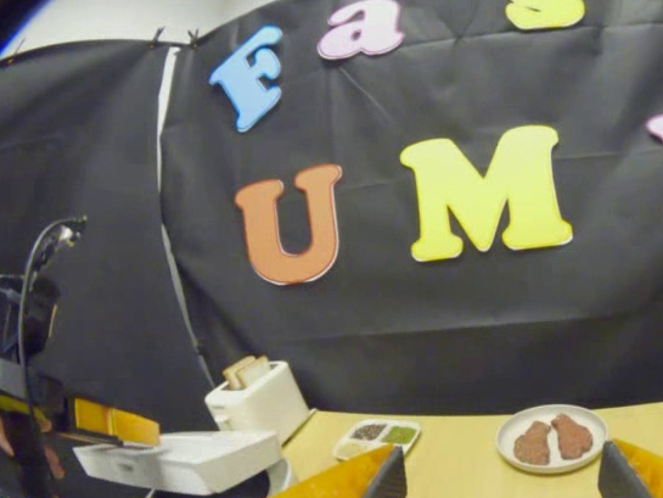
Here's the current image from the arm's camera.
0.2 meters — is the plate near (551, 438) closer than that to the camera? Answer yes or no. no
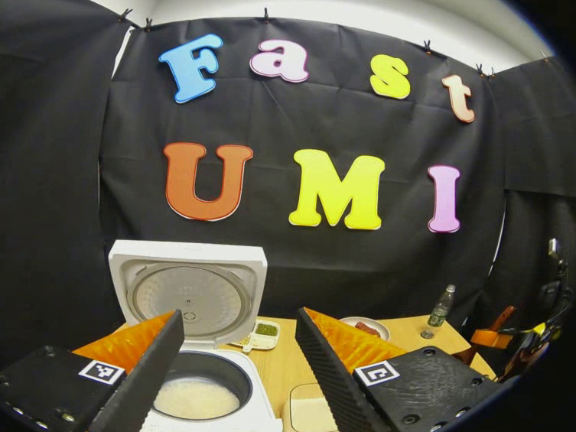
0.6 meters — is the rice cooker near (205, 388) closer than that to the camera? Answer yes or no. yes
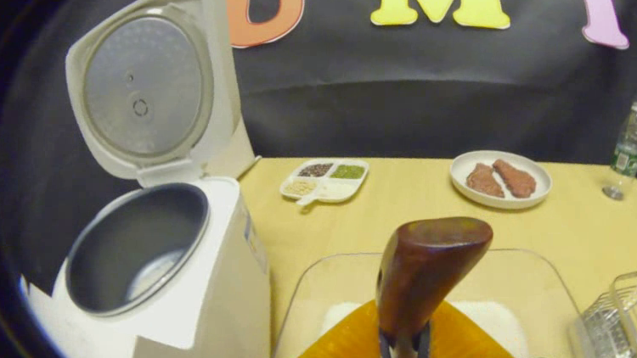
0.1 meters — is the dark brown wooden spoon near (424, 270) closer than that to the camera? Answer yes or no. yes
